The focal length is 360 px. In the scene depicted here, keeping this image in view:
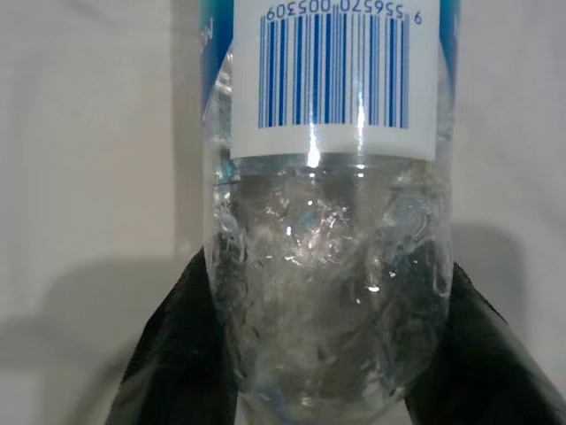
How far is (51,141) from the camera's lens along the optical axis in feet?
0.360

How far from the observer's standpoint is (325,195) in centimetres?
6.7

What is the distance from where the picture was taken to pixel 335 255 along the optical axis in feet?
0.220

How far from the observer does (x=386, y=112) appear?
65 millimetres

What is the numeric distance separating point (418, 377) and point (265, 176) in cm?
4.8

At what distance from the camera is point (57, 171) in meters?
0.109

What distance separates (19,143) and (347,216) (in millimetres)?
105

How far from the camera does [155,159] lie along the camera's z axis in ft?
0.356

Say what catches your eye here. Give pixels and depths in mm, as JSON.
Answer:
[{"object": "bottle", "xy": [332, 256], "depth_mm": 67}]

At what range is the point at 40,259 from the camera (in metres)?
0.106

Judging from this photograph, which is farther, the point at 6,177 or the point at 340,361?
the point at 6,177

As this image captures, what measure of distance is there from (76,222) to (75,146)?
0.023m

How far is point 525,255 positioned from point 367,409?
0.077 meters

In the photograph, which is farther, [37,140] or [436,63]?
[37,140]

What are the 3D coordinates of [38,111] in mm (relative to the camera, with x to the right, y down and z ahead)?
(-77, -31, 111)

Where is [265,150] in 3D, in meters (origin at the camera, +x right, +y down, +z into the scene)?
(-0.004, -0.011, 0.067)

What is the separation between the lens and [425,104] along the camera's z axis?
0.067 m
